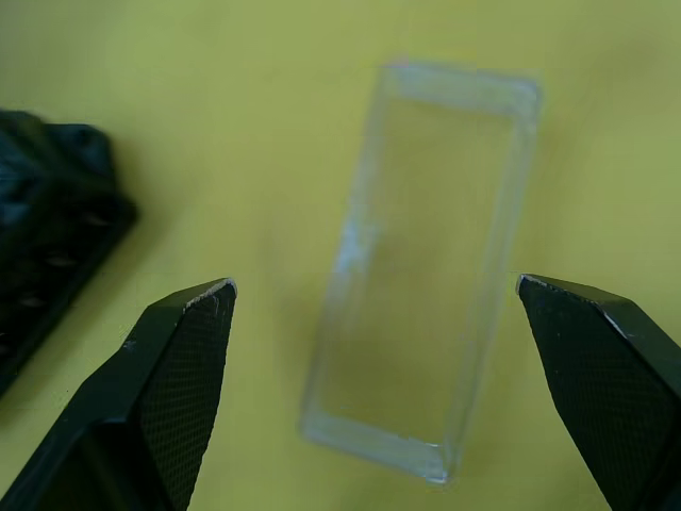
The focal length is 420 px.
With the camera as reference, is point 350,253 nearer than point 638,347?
No

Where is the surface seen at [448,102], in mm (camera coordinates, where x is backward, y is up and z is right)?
(-113, 40, 30)

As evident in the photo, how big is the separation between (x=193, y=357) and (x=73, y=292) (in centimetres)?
7.7

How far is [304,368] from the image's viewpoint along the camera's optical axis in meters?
0.108

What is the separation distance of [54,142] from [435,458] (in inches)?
5.14

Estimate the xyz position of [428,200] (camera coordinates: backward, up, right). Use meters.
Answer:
(-0.113, 0.014, 0.024)

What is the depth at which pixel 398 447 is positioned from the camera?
10.0 centimetres

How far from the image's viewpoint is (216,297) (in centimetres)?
9.0

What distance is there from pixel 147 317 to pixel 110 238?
6.5 centimetres

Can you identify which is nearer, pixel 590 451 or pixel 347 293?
pixel 590 451

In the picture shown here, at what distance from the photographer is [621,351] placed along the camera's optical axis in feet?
0.217

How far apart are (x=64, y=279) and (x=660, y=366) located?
0.469ft

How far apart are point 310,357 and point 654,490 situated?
0.073 m

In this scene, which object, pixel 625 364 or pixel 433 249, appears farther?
pixel 433 249

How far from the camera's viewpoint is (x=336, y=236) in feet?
0.381

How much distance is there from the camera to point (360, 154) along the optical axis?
0.383 feet

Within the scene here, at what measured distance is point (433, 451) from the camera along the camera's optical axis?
9.7cm

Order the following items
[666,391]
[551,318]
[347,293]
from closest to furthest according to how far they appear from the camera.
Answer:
1. [666,391]
2. [551,318]
3. [347,293]

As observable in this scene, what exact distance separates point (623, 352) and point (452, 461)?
4.7 centimetres

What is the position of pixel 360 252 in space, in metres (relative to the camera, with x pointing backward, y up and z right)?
(-0.115, 0.000, 0.006)

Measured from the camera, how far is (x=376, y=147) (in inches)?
4.57

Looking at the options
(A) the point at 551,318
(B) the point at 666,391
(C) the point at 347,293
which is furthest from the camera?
(C) the point at 347,293

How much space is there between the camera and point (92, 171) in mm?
119
